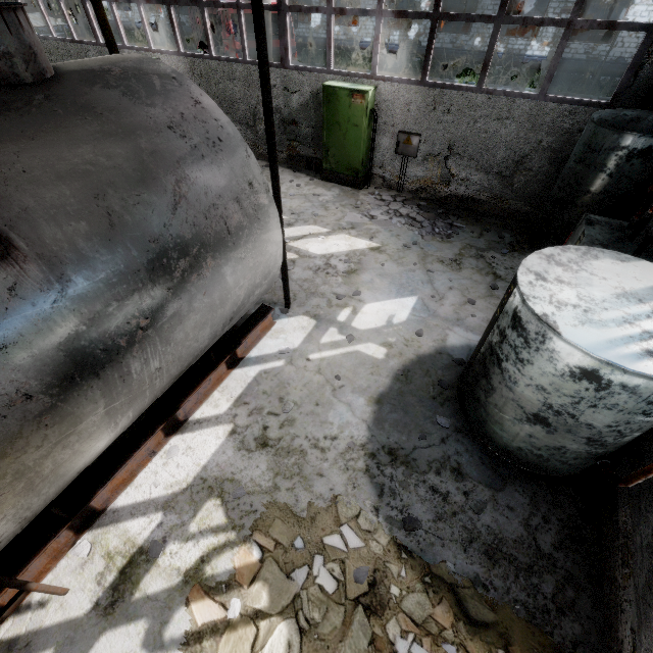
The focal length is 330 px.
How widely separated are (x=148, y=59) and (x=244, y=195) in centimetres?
179

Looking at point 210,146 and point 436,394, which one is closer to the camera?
point 210,146

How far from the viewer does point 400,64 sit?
23594mm

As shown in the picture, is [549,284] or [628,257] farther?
[628,257]

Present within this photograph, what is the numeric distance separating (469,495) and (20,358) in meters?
4.68

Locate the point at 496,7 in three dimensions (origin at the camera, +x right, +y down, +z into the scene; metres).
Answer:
(11.72, -22.00, 22.53)

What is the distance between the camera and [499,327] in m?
3.81

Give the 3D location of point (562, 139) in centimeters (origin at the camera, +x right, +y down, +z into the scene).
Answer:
(529, -419, 731)

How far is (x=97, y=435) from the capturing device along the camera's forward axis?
3.05 meters

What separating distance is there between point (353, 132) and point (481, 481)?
8.80m

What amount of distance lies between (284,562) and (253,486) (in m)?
0.90

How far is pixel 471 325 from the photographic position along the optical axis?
6.03m

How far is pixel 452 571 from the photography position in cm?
350

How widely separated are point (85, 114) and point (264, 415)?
386cm

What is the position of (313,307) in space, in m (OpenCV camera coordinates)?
(-0.25, -0.37, 6.32)

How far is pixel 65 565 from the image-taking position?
351 centimetres

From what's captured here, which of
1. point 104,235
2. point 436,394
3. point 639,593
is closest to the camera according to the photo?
point 104,235

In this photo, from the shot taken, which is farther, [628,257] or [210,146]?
[628,257]

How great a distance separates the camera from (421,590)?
339cm

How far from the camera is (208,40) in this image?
9.76 metres

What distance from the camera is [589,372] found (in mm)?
2949

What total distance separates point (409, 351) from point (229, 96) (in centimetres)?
1036

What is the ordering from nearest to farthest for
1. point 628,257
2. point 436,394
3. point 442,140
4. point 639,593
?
1. point 639,593
2. point 628,257
3. point 436,394
4. point 442,140
